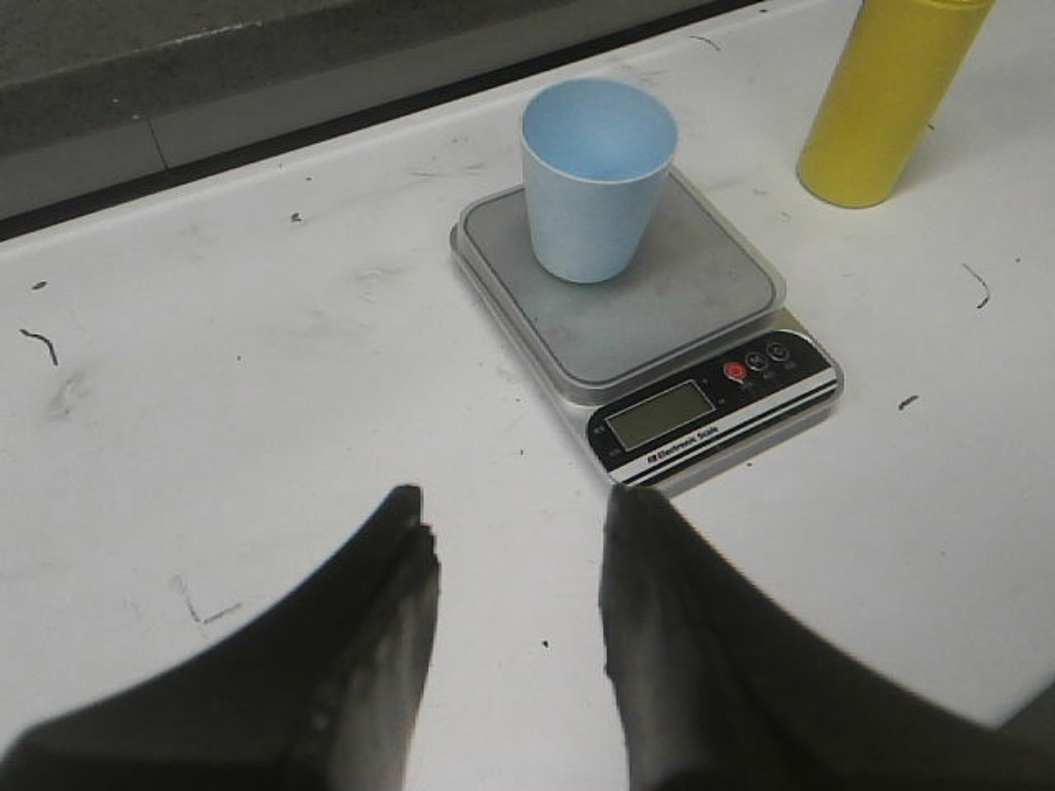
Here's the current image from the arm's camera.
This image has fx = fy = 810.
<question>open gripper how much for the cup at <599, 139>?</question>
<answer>6.6cm.</answer>
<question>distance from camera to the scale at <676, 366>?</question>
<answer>42.2cm.</answer>
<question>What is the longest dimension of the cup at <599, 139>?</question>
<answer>10.0cm.</answer>
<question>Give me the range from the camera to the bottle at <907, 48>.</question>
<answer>44.7cm.</answer>
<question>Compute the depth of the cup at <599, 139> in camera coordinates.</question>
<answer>42.2cm.</answer>
